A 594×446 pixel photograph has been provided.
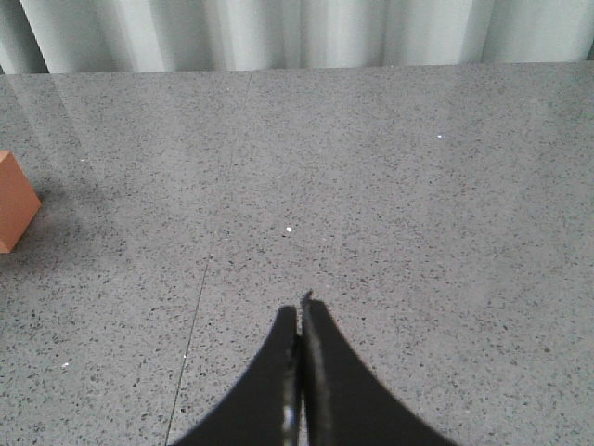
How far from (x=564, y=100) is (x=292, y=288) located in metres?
0.41

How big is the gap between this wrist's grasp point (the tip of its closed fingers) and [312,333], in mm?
22

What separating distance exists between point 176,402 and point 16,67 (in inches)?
21.73

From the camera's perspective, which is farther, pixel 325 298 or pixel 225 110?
pixel 225 110

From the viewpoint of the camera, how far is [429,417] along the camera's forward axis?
27.0 centimetres

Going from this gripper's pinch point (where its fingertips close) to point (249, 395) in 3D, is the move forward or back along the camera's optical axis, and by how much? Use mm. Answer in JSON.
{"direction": "back", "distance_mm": 42}

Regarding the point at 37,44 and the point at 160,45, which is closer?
the point at 160,45

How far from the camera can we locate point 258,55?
598 mm

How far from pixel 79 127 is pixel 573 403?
52.2 centimetres

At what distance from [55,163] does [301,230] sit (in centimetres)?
27.3

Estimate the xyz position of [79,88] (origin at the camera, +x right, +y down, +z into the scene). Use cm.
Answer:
(-27.5, -15.8, 59.2)

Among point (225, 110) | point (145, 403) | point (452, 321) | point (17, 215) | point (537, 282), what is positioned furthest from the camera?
point (225, 110)

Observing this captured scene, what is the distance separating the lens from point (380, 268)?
13.95 inches

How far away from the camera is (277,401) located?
0.07m

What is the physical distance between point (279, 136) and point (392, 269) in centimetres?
21.2

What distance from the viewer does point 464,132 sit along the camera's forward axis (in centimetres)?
48.9

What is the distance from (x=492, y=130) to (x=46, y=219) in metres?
0.45

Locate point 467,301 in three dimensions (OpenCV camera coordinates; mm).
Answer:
(124, 64, 329)

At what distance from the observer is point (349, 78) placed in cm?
59.0

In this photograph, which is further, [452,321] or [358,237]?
[358,237]

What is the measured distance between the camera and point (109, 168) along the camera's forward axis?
0.46 metres

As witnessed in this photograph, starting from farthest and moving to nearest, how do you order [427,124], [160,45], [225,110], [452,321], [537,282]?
[160,45] > [225,110] > [427,124] > [537,282] > [452,321]

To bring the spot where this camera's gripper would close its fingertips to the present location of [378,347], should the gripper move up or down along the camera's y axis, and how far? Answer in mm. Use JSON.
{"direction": "down", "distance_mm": 58}

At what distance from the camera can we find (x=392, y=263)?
1.171ft

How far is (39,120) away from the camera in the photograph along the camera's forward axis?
53.6cm

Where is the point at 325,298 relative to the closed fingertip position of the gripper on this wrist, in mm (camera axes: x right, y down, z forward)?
(20, 31, 218)

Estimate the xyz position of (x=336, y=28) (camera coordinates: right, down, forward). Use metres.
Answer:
(0.054, -0.234, 0.584)
